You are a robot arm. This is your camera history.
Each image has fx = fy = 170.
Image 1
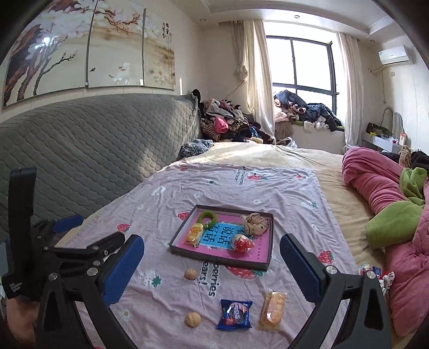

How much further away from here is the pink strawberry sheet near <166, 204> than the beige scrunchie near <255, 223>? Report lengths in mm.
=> 193 mm, approximately.
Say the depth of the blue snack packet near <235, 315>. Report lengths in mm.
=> I'd estimate 268 mm.
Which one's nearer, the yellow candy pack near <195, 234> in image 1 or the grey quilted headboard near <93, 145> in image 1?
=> It looks like the yellow candy pack is nearer.
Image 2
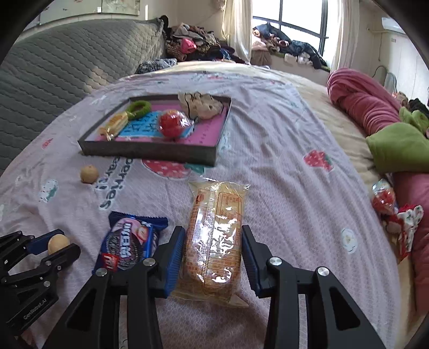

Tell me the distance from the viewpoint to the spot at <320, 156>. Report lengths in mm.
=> Roughly 262 mm from the viewpoint.
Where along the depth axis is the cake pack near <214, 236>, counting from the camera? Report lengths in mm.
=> Estimated at 107 mm.
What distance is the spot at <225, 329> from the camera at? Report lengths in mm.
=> Looks like 99 mm.
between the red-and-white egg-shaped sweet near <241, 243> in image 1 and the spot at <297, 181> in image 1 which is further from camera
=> The spot at <297, 181> in image 1 is the more distant one.
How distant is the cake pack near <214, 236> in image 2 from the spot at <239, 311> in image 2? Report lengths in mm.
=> The distance is about 76 mm.
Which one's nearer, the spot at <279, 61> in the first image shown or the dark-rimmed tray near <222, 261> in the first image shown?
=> I'd say the dark-rimmed tray near <222, 261> in the first image shown.
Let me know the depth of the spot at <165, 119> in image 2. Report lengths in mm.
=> Close to 250 mm.
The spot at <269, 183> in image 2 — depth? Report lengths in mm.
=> 213 mm.
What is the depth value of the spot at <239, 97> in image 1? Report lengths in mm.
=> I'd estimate 2442 mm.
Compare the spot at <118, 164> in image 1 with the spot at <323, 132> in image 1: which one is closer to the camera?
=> The spot at <118, 164> in image 1 is the nearer one.
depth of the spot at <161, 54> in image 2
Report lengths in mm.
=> Approximately 1181 mm.
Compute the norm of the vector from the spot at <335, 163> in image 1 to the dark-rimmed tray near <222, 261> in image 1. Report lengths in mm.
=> Straight line: 1299 mm.
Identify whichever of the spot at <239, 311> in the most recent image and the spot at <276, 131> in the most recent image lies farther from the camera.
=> The spot at <276, 131> in the most recent image is more distant.
